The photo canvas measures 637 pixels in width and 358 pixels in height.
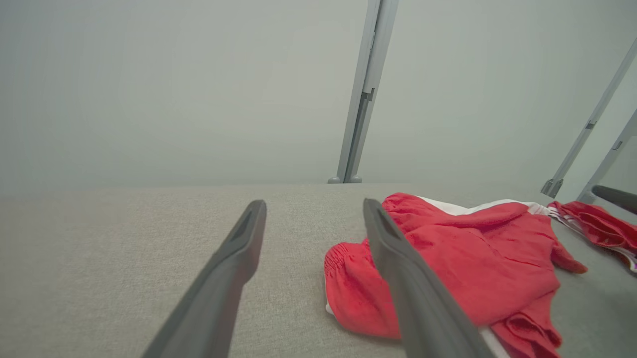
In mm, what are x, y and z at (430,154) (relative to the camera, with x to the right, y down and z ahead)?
(367, -67, 804)

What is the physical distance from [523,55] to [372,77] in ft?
1.57

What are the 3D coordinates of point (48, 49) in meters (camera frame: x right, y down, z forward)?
(-0.506, -0.237, 0.429)

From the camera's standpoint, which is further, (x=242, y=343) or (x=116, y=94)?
(x=116, y=94)

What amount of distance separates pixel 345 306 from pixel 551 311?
0.21 metres

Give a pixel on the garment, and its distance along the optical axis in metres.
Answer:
(477,263), 0.217 metres

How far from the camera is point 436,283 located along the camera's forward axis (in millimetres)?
66

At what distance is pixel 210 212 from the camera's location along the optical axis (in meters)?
0.31

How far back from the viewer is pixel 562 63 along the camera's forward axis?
2.441ft

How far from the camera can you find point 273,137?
0.64 metres

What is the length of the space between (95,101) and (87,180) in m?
0.19

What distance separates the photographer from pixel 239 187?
38.2cm

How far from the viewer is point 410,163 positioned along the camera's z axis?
80.3 centimetres

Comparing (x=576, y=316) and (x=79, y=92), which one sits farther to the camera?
(x=79, y=92)

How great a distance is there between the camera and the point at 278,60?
1.843ft

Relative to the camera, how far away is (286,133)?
648 millimetres

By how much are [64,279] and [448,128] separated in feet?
2.89

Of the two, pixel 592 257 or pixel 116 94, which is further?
pixel 116 94
